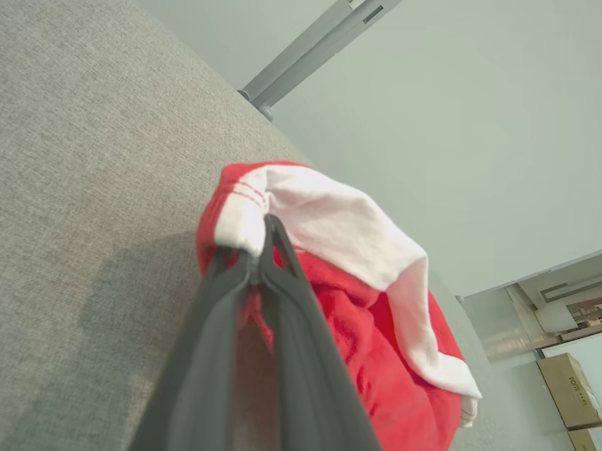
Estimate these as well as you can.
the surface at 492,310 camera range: 2946 millimetres
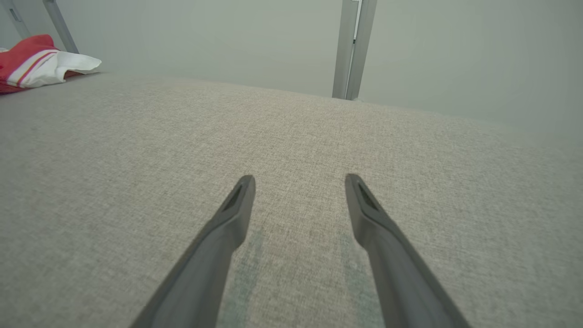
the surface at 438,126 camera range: 232 millimetres
